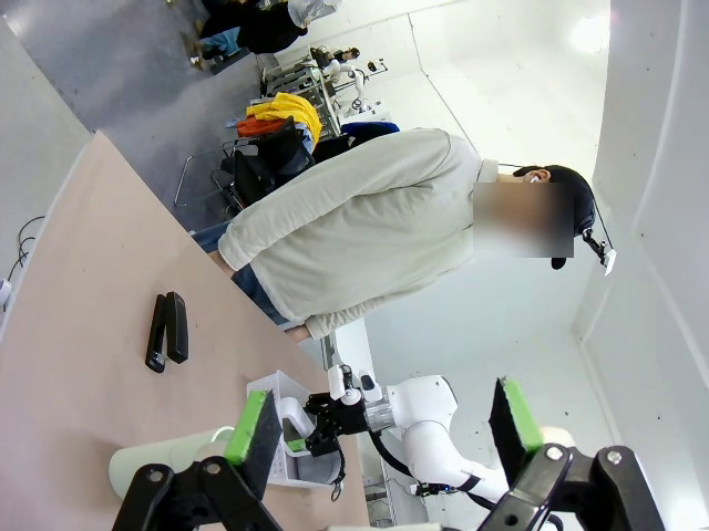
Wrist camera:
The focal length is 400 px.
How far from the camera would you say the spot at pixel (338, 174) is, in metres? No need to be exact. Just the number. 0.83
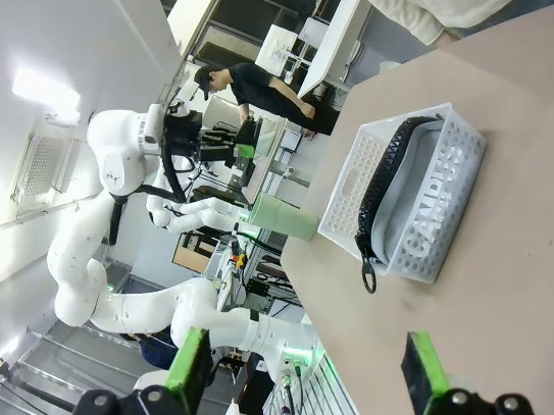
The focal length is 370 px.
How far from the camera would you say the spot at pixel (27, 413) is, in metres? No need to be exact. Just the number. 2.64
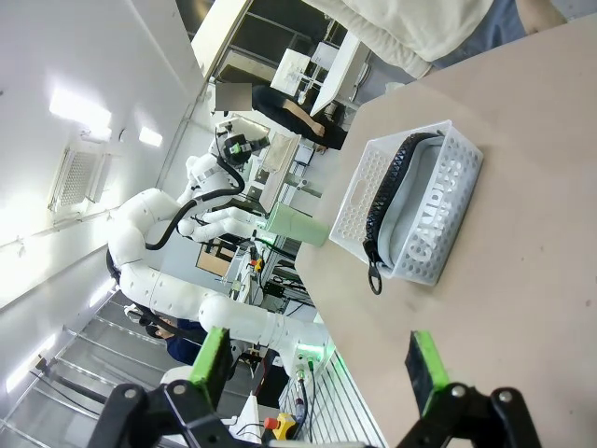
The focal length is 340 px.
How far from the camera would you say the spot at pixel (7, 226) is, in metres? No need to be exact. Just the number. 1.93
